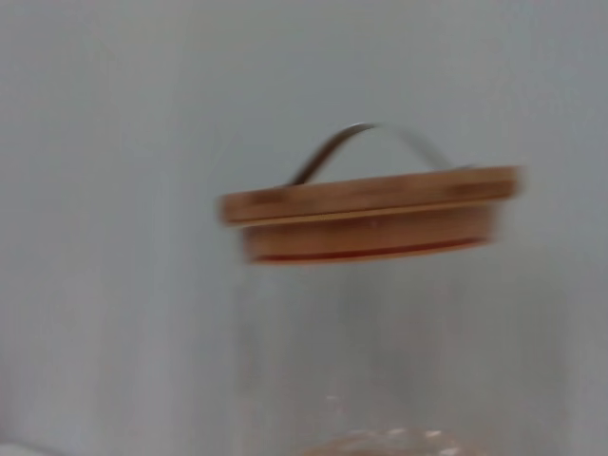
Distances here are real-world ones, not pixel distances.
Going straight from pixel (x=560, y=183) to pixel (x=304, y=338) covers twenty-one centimetres.
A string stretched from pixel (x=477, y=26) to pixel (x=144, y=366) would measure forty centimetres.
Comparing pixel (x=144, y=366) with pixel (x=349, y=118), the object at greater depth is pixel (x=144, y=366).
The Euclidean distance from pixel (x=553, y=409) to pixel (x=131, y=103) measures forty-two centimetres.
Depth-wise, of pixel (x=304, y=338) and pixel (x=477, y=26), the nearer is pixel (x=477, y=26).
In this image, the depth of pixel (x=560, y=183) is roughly thirty-four centimetres.
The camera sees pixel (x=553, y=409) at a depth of thirty-six centimetres.
